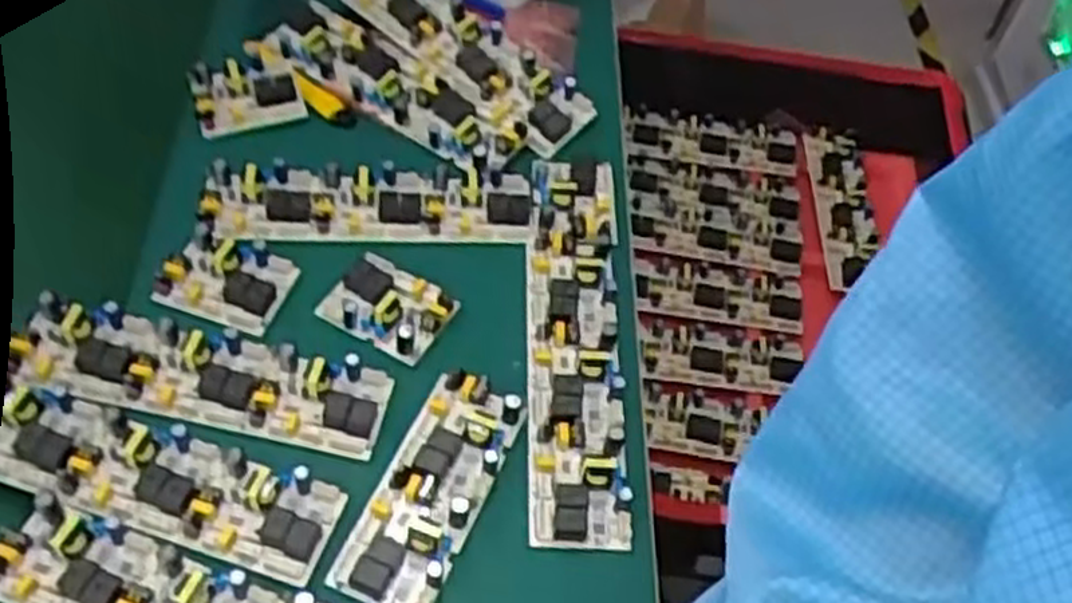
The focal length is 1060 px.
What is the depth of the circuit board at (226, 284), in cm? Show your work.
Edge pixels: (164, 259), (285, 300)
Physical span ≈ 8.9 cm
Apparent span = √((285 - 164)² + (300 - 259)²) = 128 px
Distance = focal length · physical span / apparent span = 1060 · 8.9 / 128 = 73.7 cm
